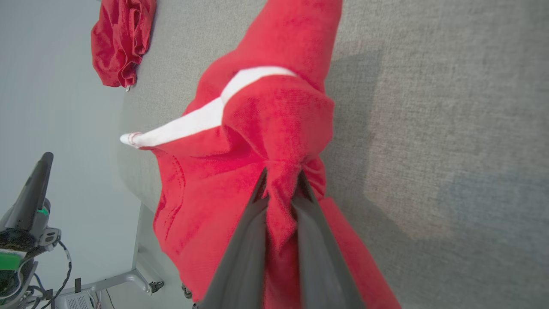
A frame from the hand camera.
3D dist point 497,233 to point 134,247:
50.1 in.
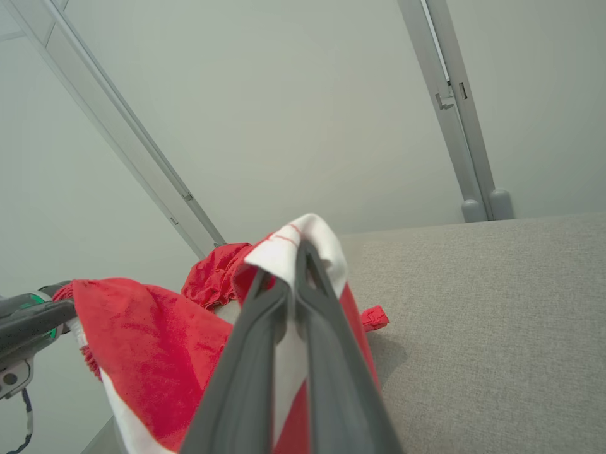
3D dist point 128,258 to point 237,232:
15.7 in.
